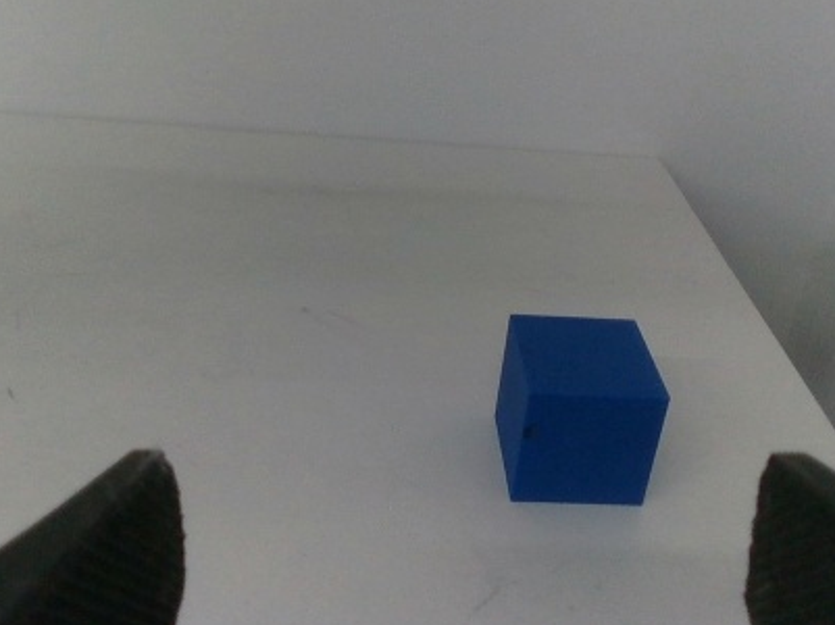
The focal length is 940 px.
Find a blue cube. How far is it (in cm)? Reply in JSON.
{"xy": [582, 407], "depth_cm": 32.3}
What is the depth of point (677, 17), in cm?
60.6
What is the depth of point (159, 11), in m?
0.594
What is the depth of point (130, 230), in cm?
50.4
